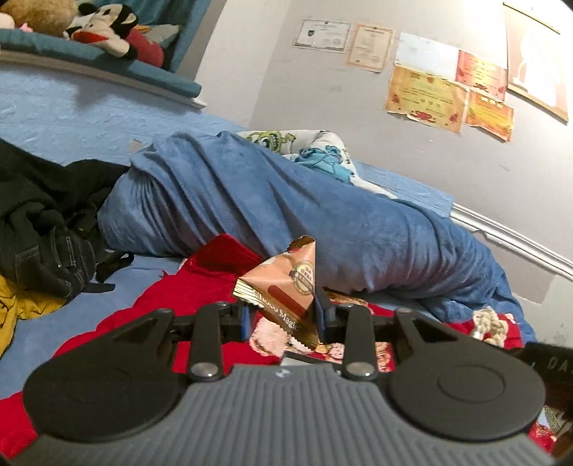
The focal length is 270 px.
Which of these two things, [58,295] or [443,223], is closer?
[58,295]

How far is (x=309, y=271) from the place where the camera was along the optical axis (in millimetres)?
141

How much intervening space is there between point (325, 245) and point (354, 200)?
13.0 centimetres

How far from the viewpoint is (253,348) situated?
0.433 meters

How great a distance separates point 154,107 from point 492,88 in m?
1.475

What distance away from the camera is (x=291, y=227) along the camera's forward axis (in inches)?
24.77

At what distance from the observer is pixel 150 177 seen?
1.842ft

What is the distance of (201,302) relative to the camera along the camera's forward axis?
0.507 metres

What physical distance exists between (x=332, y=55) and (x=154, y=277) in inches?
50.47

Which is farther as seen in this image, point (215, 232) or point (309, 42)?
point (309, 42)

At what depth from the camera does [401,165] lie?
3.608 feet

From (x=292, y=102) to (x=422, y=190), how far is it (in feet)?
2.539

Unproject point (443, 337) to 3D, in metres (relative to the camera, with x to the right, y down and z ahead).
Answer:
(0.052, 0.036, 0.070)

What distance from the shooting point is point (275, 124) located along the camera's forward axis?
1317 millimetres

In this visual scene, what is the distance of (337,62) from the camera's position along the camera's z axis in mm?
1142

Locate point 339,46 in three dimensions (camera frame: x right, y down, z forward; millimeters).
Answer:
(286, -935, 1124)

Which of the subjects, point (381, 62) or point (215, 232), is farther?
point (381, 62)

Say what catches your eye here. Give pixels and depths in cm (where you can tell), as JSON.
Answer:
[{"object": "red blanket", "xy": [136, 312]}, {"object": "yellow cloth", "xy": [18, 308]}, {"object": "rolled blue blanket", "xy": [286, 208], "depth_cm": 62.3}]
